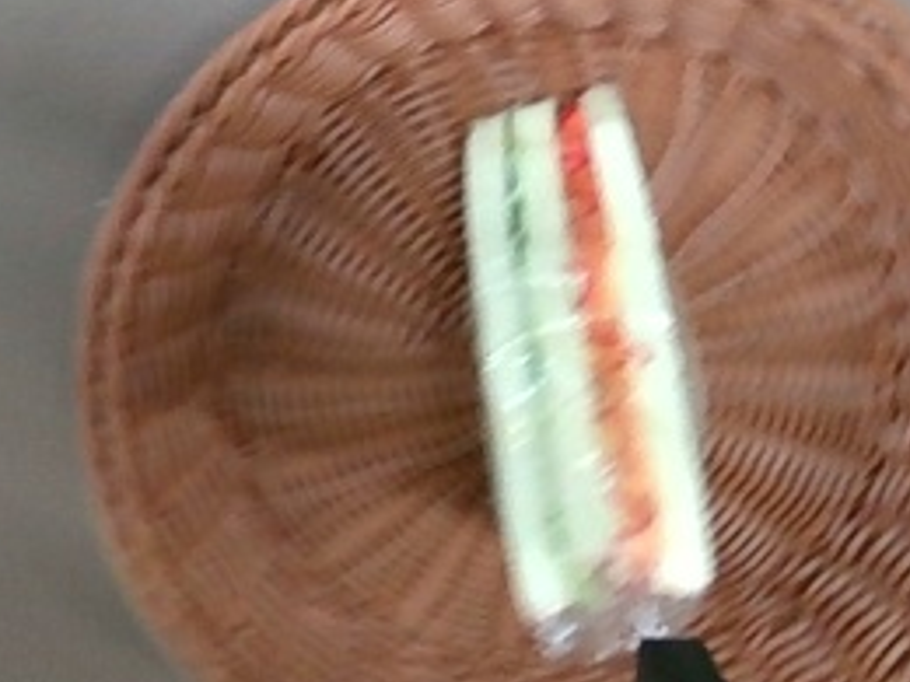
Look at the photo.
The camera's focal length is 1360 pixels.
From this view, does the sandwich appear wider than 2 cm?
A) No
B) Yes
B
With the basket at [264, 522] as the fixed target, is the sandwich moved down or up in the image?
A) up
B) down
B
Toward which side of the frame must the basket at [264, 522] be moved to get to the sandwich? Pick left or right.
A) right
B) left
A
